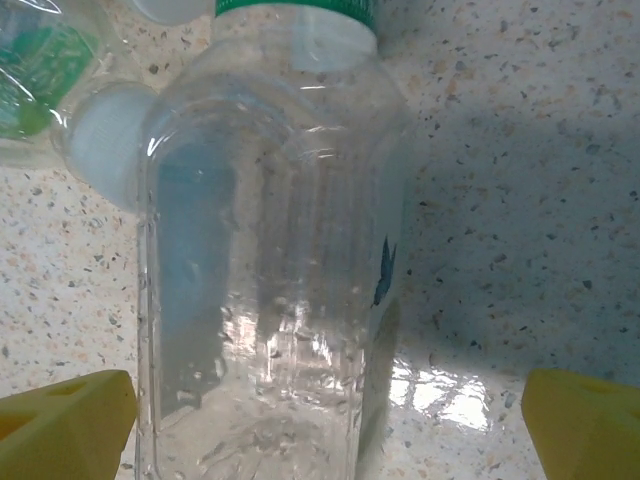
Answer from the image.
* **depth order the surface at (528, 103) vs the surface at (62, 327) - farther:** surface at (62, 327)
* **the surface at (35, 196) → the surface at (556, 165) length (m):** 0.189
* **farther of the surface at (556, 165) and the surface at (35, 243):** surface at (35, 243)
